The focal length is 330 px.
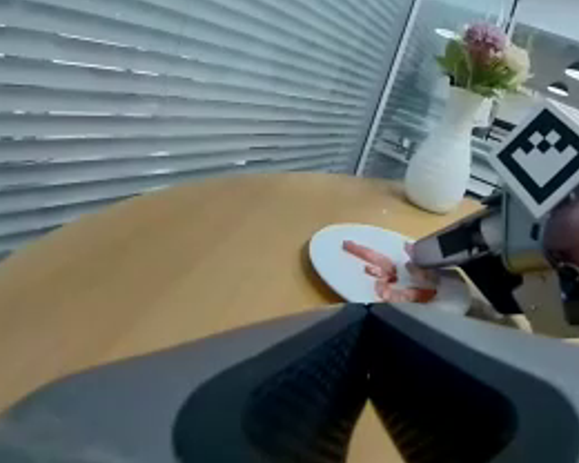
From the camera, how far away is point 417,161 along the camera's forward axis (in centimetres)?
49.3

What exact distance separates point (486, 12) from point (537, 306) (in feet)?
5.955

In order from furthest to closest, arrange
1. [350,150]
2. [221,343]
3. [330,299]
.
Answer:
[350,150], [330,299], [221,343]

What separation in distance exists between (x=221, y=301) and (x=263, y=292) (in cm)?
3.3

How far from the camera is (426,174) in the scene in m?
0.482

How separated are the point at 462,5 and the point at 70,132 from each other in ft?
4.102

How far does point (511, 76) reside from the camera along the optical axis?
38.5 cm

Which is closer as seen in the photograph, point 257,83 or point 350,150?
point 257,83

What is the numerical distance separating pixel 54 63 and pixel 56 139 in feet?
0.216

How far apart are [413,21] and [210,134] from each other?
59.6 centimetres

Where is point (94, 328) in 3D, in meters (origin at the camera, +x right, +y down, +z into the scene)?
(-0.107, 0.057, 0.185)

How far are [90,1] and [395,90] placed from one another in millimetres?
726

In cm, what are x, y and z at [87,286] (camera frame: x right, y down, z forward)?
(-12.5, 3.9, 20.8)

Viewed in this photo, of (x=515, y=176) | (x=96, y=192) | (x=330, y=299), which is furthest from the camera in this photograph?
(x=96, y=192)

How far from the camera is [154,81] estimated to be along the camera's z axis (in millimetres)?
305

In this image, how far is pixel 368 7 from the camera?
1.656 ft

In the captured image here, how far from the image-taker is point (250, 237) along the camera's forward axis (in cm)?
31.5

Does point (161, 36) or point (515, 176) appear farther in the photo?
point (161, 36)

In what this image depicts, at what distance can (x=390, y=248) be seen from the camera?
345 millimetres

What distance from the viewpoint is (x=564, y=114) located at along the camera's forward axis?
0.166 metres

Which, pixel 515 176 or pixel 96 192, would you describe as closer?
pixel 515 176

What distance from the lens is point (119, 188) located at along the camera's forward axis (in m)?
0.344

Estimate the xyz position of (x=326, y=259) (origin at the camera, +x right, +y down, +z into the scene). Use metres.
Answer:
(0.031, 0.024, 0.295)
